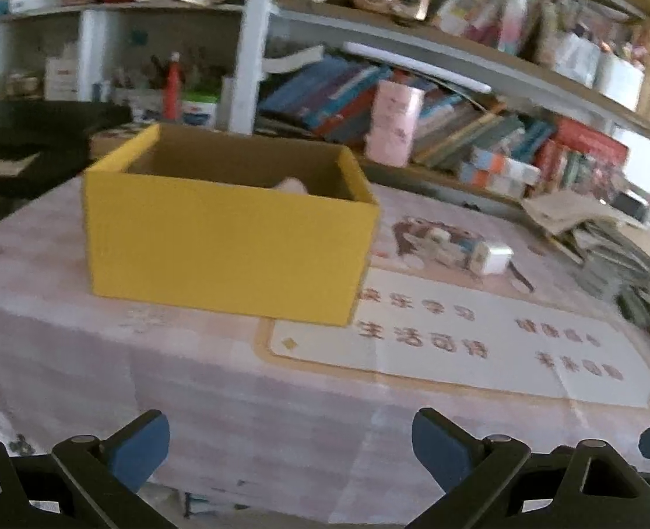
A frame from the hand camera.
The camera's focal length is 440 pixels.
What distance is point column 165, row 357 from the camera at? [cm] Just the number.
31.9
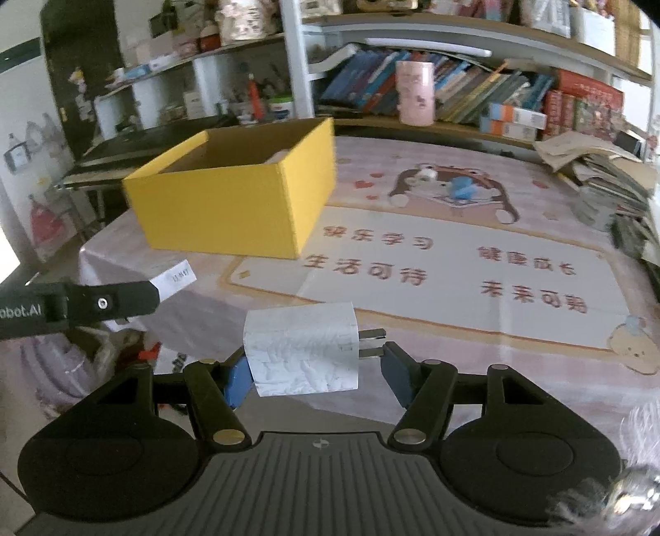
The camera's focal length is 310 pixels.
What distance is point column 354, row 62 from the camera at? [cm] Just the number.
68.5
